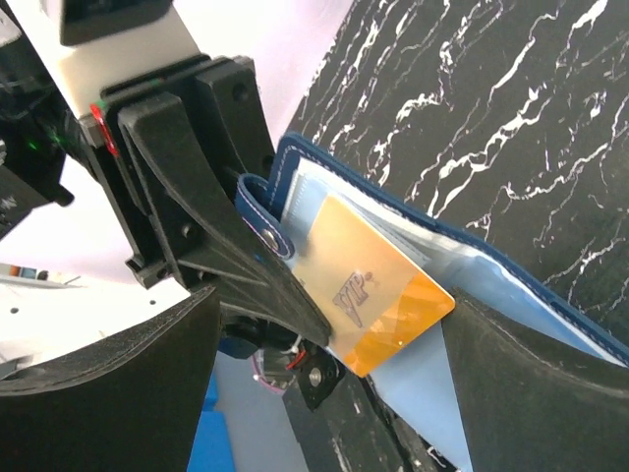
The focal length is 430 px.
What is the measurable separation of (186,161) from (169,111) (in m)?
0.02

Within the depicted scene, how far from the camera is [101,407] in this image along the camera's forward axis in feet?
0.24

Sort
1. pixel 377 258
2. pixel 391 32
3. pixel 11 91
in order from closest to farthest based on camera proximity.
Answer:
pixel 377 258 → pixel 11 91 → pixel 391 32

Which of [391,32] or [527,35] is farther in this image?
[391,32]

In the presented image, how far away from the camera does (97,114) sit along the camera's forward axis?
0.520 ft

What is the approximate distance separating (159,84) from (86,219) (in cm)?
61.5

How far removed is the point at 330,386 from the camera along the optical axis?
1.519 ft

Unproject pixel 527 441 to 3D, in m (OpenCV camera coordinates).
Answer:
(0.041, 0.040, 0.079)

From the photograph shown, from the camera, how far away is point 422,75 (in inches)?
18.17

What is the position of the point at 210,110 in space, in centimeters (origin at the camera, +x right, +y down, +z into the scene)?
(-4.2, -5.1, 17.4)

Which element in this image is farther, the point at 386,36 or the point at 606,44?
the point at 386,36

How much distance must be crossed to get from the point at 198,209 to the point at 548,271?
0.25m

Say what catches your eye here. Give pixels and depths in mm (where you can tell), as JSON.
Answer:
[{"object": "card holder", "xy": [504, 263]}, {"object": "orange-yellow credit card", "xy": [380, 295], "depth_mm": 152}]

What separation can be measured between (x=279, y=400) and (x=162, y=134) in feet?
1.52

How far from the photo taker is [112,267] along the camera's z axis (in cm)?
76.0

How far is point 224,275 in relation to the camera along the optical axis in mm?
193

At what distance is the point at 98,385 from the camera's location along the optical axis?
0.241 feet

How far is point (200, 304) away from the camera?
0.13m
